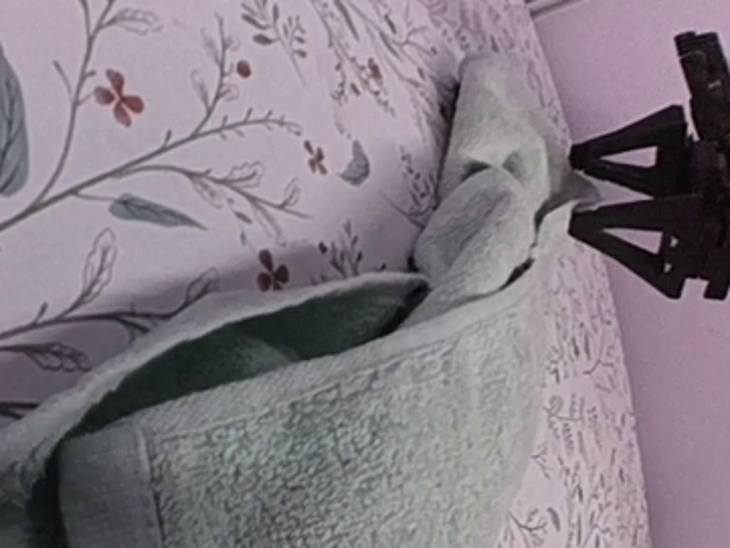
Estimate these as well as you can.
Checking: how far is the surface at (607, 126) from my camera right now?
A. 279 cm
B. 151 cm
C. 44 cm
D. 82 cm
D
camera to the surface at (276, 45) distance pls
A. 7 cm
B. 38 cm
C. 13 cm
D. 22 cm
D
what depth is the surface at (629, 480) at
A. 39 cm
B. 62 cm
B
